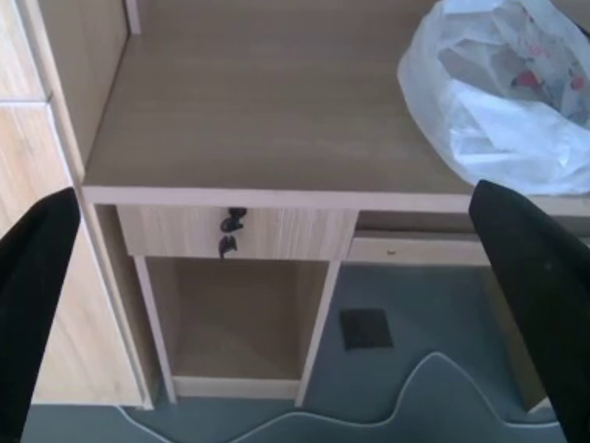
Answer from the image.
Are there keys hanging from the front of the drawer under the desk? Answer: Yes, keys are hanging from the lock on the drawer front.
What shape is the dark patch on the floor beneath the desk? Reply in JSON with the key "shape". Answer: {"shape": "square"}
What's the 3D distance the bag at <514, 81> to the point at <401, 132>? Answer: 18.7 centimetres.
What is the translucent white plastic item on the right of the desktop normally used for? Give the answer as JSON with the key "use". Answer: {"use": "carrying or holding things"}
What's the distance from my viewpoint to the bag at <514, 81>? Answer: 67.9 centimetres.
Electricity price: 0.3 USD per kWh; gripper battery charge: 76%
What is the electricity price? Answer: 0.3 USD per kWh
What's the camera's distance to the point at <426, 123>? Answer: 54.5 centimetres.
